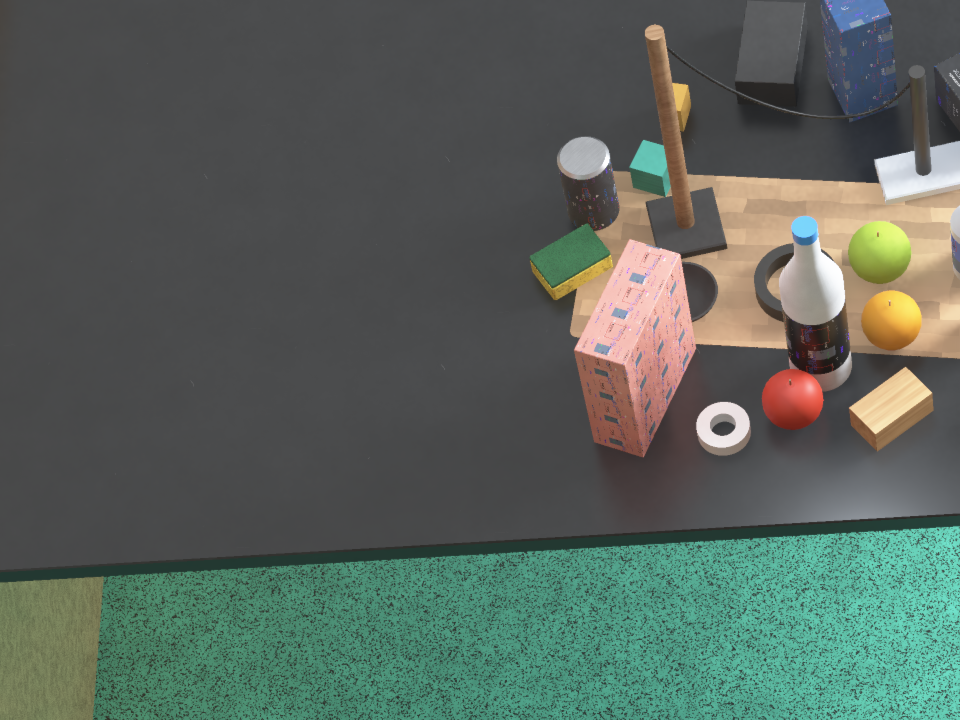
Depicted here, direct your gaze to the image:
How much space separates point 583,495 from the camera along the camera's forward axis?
4.521 m

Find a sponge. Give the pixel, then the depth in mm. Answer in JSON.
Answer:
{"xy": [571, 261], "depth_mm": 4666}

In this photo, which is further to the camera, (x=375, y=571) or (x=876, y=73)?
(x=375, y=571)

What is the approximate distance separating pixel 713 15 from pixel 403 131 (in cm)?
43.4

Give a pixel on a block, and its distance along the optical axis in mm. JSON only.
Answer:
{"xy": [891, 409], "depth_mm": 4478}

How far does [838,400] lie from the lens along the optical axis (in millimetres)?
4543

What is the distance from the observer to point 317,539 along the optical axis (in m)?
4.540

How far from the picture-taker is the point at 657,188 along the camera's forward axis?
4.731 meters

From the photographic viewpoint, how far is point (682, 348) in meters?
4.557

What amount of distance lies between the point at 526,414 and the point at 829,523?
40.7cm

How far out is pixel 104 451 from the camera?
465.2 cm

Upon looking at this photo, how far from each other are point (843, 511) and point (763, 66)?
0.639 m

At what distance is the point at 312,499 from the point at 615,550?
1.076 metres

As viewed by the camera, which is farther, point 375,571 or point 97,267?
point 375,571

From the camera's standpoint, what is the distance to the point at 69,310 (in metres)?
4.776

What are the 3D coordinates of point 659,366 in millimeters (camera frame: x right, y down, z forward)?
(216, 8, 4490)

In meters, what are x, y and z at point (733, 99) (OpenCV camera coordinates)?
(0.326, -0.335, 4.808)

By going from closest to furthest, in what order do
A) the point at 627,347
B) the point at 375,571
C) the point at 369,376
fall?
the point at 627,347
the point at 369,376
the point at 375,571

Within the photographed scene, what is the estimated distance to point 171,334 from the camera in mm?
4733
